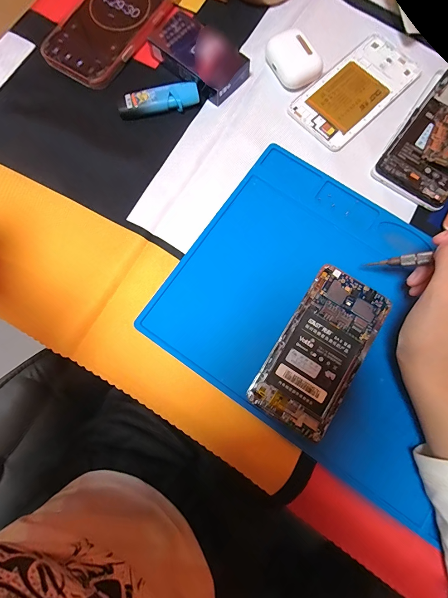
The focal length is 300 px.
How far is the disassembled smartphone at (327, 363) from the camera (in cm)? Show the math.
Edges: (363, 283), (280, 421)
Real size parallel to the image plane ~ 14.0 cm
Size in pixels = sqrt((363 - 280)**2 + (421 - 283)**2) = 161 px
Depth = focal length * real size / size in pixels = 300 * 14.0 / 161 = 26.1 cm
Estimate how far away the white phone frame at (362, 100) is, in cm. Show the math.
Edges: (309, 132), (398, 50)
Real size parallel to the image plane ~ 12.8 cm
Size in pixels = sqrt((398 - 309)**2 + (132 - 50)**2) = 121 px
Depth = focal length * real size / size in pixels = 300 * 12.8 / 121 = 31.7 cm
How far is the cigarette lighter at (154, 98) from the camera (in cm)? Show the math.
Edges: (118, 107), (200, 96)
Real size parallel to the image plane ~ 8.5 cm
Size in pixels = sqrt((200 - 118)**2 + (107 - 96)**2) = 83 px
Depth = focal length * real size / size in pixels = 300 * 8.5 / 83 = 30.7 cm
